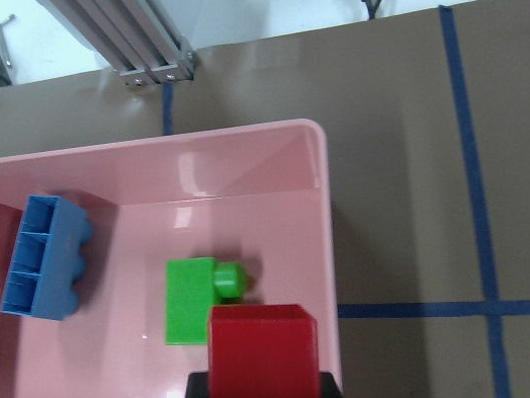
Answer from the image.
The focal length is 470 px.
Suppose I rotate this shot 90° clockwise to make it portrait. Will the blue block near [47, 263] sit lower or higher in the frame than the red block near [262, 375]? Higher
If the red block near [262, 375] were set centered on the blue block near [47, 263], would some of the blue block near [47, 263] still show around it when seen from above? Yes
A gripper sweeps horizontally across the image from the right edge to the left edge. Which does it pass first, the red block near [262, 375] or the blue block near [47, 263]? The red block
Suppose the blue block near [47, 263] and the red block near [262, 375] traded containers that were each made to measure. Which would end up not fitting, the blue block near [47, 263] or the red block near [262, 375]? The blue block
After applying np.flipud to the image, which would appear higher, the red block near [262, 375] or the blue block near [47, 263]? The red block
